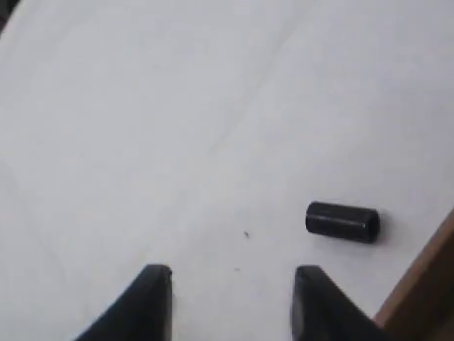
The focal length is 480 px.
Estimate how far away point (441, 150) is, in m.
0.237
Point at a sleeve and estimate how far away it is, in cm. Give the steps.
Location: (341, 222)
Opposite edges: (305, 217), (380, 227)
Span in pixels = sqrt((380 - 305)^2 + (227 - 217)^2) = 76 px
Real span: about 3.8 cm
Distance = focal length * real span / span in pixels = 480 * 3.8 / 76 = 24.0 cm
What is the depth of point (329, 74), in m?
0.285
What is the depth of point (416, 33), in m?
0.262
